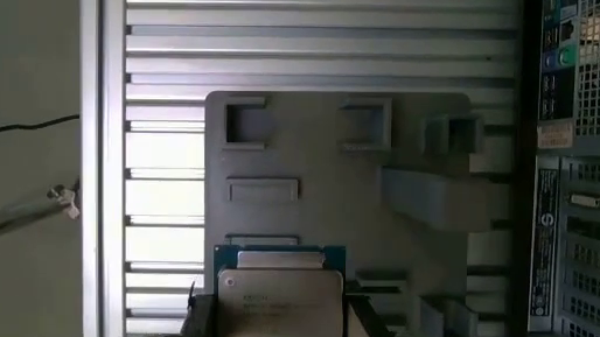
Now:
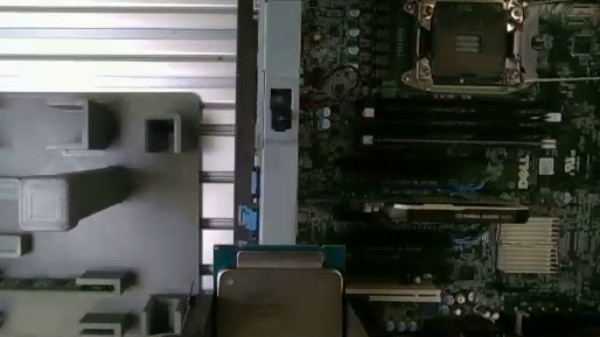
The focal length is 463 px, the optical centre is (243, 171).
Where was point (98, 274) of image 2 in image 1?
[376, 275]
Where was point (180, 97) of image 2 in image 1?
[455, 97]
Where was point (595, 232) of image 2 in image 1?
out of view
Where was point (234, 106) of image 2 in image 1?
[509, 107]
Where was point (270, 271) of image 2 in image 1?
moved
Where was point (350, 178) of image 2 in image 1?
out of view
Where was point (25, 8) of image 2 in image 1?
[294, 6]
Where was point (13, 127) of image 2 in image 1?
[284, 127]
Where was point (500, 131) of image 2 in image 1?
out of view
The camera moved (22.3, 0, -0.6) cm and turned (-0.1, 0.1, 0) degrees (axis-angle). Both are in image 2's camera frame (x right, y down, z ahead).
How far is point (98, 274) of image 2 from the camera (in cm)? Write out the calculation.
Same point in image 1: (376, 275)
Lens distortion: small
Without the rotation = (376, 275) rotated by (0.1, -0.1, 0) degrees = (375, 274)
Parallax in x = 375 - 98 = 277 px
Pixels from centre = 375 - 243 = 132 px
Depth = (focal length · move right - pixels from centre · move ahead) / parallax = (463 · 22.3 - 132 · (-0.6)) / 277 = (10324.9 - (-79.2)) / 277 = 10404.1 / 277 = 37.6 cm
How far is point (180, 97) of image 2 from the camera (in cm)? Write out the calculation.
Same point in image 1: (455, 97)
Lens distortion: small
Without the rotation = (455, 97) rotated by (0.1, -0.1, 0) degrees = (454, 96)
Parallax in x = 454 - 180 = 274 px
Pixels from centre = 454 - 243 = 211 px
Depth = (focal length · move right - pixels from centre · move ahead) / parallax = (463 · 22.3 - 211 · (-0.6)) / 274 = (10324.9 - (-126.6)) / 274 = 10451.5 / 274 = 38.1 cm
